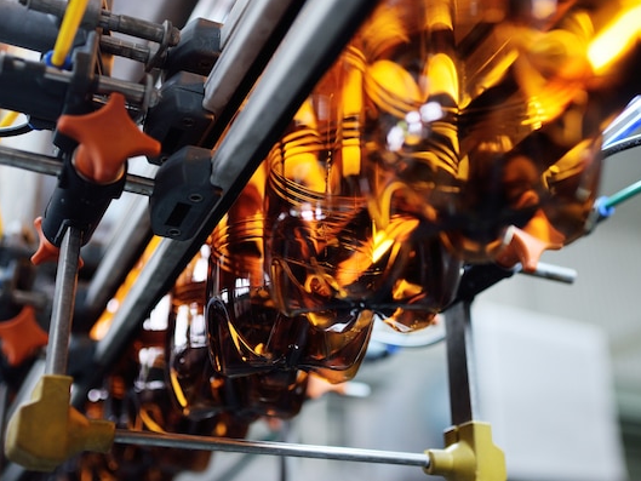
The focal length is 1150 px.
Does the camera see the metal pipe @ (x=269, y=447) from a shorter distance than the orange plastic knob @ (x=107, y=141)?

No

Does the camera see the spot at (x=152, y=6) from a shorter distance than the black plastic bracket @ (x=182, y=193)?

No

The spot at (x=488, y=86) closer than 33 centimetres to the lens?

No

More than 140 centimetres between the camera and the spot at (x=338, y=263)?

No

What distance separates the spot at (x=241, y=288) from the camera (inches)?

The depth is 31.4 inches.

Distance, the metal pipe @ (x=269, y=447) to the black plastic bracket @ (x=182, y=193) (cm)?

Approximately 19.5 centimetres.

